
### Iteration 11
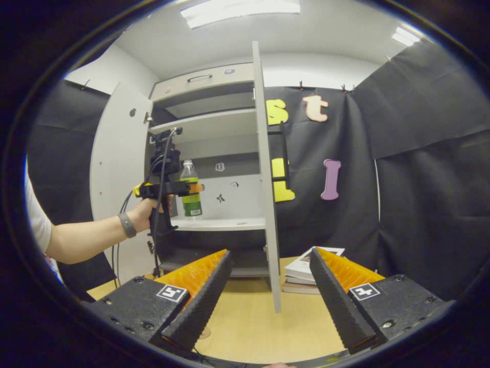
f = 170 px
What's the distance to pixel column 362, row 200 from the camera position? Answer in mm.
906 millimetres

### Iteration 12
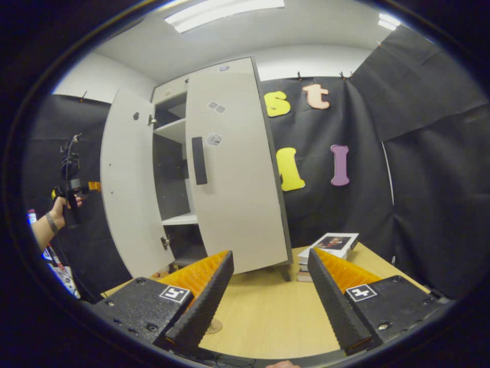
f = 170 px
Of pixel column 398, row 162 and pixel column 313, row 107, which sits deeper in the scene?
pixel column 313, row 107
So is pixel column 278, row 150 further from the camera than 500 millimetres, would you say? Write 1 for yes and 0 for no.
1
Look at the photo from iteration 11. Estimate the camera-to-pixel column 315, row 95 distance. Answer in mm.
1048 millimetres
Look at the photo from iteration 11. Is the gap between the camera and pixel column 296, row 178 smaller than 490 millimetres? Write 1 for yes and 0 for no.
0
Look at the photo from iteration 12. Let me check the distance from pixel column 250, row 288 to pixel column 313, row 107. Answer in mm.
1263 millimetres
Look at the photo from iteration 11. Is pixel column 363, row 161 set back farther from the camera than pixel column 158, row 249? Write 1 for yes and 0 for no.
1
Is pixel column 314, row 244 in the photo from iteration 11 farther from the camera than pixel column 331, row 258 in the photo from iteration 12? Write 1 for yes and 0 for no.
1
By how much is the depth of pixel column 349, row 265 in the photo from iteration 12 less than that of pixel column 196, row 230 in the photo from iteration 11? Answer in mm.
446 millimetres
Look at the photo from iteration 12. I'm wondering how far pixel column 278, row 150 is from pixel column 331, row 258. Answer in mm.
961 millimetres
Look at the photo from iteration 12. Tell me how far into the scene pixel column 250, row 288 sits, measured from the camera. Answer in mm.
501 millimetres
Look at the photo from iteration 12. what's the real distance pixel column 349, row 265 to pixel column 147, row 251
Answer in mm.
627 millimetres
